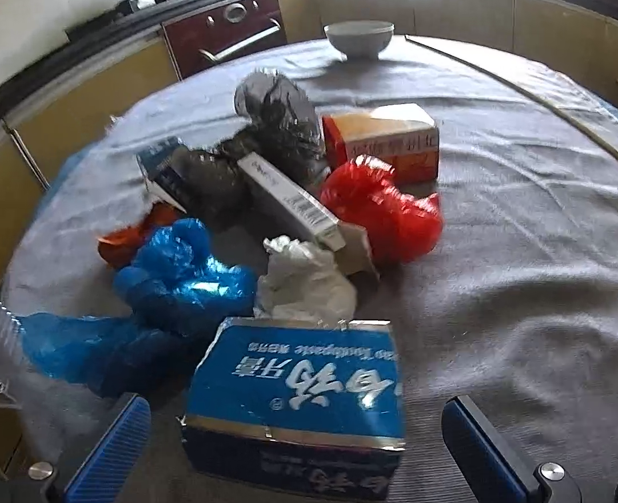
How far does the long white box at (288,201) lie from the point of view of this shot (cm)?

19.7 cm

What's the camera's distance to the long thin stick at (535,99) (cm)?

37.1 cm

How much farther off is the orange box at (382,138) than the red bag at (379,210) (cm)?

5.3 cm

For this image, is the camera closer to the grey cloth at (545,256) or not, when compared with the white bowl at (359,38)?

Yes

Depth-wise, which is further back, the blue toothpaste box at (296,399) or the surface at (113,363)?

The surface at (113,363)

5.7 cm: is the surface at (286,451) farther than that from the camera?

Yes

